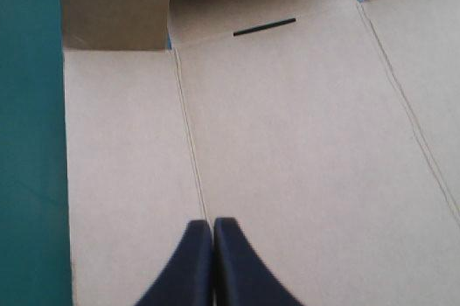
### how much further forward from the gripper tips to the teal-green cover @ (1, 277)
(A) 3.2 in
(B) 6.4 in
B

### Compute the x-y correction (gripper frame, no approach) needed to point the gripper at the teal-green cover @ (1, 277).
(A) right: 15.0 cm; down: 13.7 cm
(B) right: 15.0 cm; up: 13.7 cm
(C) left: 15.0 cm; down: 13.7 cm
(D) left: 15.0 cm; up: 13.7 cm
C

